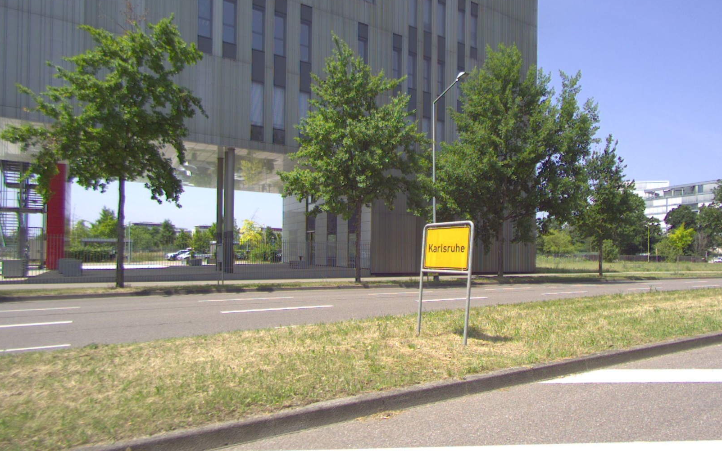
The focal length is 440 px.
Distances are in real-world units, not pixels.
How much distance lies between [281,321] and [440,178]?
19563mm

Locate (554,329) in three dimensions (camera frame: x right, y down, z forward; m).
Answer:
(3.14, 1.62, 7.01)

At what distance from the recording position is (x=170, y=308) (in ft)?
36.4

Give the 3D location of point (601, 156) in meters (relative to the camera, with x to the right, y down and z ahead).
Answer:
(17.13, -4.70, 31.12)

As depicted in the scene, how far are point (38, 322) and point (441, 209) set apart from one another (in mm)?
20862

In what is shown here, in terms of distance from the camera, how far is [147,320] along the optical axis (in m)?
9.30

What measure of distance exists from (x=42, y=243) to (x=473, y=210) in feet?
97.0

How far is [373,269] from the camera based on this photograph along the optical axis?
29897 mm

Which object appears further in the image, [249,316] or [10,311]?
[10,311]

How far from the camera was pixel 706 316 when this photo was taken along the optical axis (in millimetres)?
8164

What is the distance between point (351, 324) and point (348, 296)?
668cm

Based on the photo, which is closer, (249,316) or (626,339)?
(626,339)

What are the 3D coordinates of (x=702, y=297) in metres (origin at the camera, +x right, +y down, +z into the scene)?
(9.63, 1.95, 11.99)

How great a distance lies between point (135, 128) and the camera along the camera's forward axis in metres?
16.2

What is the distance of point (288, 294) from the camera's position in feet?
48.9

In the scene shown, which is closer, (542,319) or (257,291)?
(542,319)

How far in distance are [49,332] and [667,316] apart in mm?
11381

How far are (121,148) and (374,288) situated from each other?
10692mm

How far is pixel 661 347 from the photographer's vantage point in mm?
6305

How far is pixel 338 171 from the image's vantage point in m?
24.1

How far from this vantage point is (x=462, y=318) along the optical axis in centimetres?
769

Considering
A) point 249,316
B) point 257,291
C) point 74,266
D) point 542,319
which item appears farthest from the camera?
point 74,266

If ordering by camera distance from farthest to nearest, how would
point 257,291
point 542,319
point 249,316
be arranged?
point 257,291, point 249,316, point 542,319
